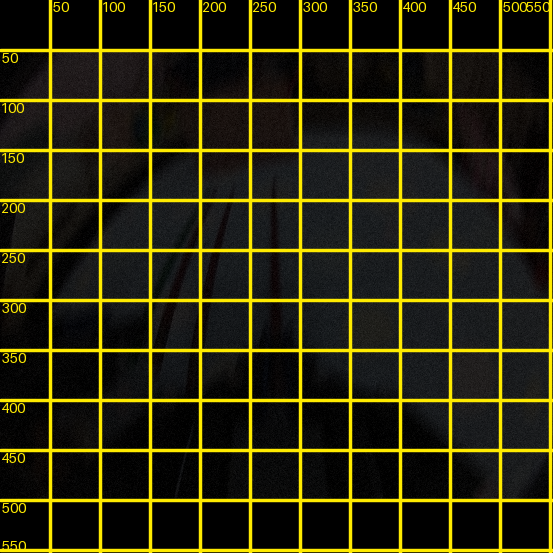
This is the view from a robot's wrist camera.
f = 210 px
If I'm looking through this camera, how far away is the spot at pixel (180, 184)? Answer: 33.1 cm.
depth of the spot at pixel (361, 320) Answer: 12.5 cm.
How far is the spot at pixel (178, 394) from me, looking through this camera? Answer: 6.3 cm.
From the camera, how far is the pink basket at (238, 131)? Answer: 26.9 cm.
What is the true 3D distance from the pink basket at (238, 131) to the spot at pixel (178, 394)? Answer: 34.7 cm.
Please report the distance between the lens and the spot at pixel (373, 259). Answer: 15.2 cm.
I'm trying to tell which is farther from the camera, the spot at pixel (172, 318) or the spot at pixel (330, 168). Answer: The spot at pixel (330, 168).
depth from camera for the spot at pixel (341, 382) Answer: 7.0 cm.
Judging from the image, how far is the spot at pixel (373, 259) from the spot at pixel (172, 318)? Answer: 16.3 cm.
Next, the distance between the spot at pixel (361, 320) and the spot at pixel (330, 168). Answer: 22.2 cm.
